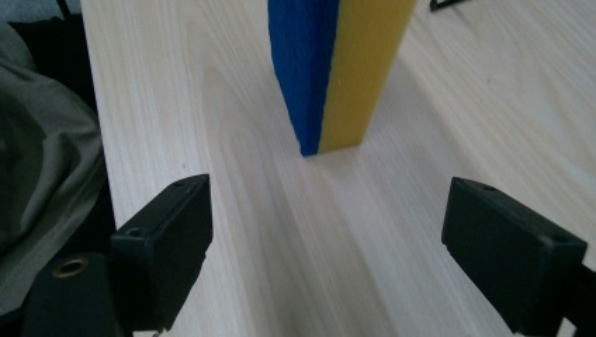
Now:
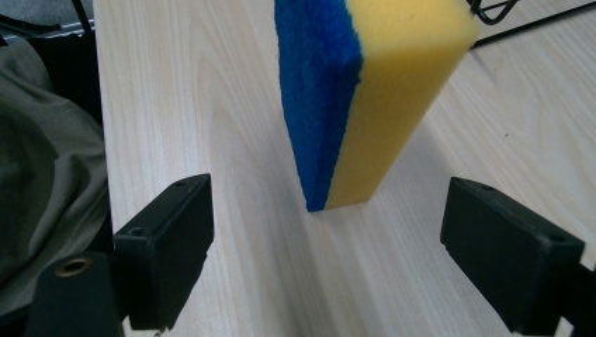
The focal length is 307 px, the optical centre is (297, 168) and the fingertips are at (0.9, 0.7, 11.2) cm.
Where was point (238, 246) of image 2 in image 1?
[236, 196]
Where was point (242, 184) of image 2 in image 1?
[236, 135]
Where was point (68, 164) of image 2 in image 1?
[57, 143]
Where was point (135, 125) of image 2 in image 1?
[127, 86]
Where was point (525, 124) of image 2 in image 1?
[505, 70]
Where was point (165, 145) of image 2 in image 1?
[158, 103]
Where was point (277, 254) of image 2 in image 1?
[275, 198]
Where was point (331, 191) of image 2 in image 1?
[322, 137]
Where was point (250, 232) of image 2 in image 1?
[247, 179]
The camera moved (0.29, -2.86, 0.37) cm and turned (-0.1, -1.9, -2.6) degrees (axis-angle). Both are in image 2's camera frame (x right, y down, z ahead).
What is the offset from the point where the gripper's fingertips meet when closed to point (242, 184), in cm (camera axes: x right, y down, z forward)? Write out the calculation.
In image 1: (236, 135)
Lens distortion: small
With the camera's turn undone = (236, 135) rotated by (0.1, 1.9, 2.6) degrees = (248, 132)
Parallax in y = 132 - 184 = -52 px
Pixels from centre = 132 - 168 = -36 px
Depth = (focal length × move down - pixels from centre × move ahead) / parallax = (307 × (-2.86) - (-36) × 0.37) / (-52) = (-878.02 - (-13.32)) / (-52) = -864.7 / (-52) = 16.6 cm
Right of the camera = (x - centre x) × depth / focal length = (242 - 297) × 16.6 / 307 = -3.0 cm
Down from the camera = (y - centre y) × depth / focal length = (184 - 168) × 16.6 / 307 = 0.9 cm
From the fingertips = (right, down, depth) - fingertips = (-3.0, 0.9, 16.6) - (0.9, 0.7, 11.2) = (-3.9, 0.2, 5.4) cm
Between the fingers? no
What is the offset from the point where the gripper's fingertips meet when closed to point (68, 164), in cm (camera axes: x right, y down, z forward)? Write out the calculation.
In image 1: (57, 143)
Lens distortion: small
With the camera's turn undone = (57, 143) rotated by (0.1, 1.9, 2.6) degrees = (74, 133)
Parallax in y = 133 - 164 = -31 px
Pixels from centre = 133 - 168 = -35 px
Depth = (focal length × move down - pixels from centre × move ahead) / parallax = (307 × (-2.86) - (-35) × 0.37) / (-31) = (-878.02 - (-12.95)) / (-31) = -865.07 / (-31) = 27.9 cm
Right of the camera ≈ -21.1 cm
Down from the camera ≈ -0.3 cm
From the fingertips = (right, down, depth) - fingertips = (-21.1, -0.3, 27.9) - (0.9, 0.7, 11.2) = (-22.0, -1.0, 16.7) cm
Between the fingers? no
